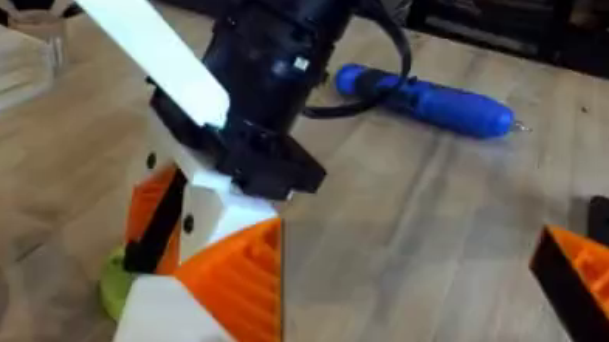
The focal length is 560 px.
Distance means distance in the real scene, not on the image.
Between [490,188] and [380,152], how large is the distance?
11.5cm

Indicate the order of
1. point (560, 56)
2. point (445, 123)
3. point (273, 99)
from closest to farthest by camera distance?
1. point (273, 99)
2. point (445, 123)
3. point (560, 56)

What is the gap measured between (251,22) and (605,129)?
613 mm

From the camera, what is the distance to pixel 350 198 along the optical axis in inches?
20.37

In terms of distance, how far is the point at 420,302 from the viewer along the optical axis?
1.351ft

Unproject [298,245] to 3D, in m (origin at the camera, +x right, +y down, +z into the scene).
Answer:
(-0.005, 0.060, 0.449)

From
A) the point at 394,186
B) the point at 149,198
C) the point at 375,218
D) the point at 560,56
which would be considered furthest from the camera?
the point at 560,56

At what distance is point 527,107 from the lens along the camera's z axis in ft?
2.485

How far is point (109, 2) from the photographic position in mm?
212

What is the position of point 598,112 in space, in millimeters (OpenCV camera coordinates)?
(390, -76, 780)

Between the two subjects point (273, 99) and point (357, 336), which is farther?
point (357, 336)

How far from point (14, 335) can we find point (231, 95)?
0.690 ft

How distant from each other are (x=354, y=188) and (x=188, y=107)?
0.303 m

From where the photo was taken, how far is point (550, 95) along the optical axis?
80.7 cm

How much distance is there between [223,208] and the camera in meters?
0.266

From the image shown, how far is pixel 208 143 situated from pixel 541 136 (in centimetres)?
53.3

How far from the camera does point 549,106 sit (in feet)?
2.534

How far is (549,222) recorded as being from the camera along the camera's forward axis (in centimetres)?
52.9

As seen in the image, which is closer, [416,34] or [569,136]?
[569,136]

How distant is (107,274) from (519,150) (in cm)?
47.5

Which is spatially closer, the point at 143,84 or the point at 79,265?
the point at 79,265

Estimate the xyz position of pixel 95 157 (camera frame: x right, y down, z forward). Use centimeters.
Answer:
(-19.7, -1.3, 52.6)

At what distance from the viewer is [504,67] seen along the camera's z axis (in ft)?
2.901
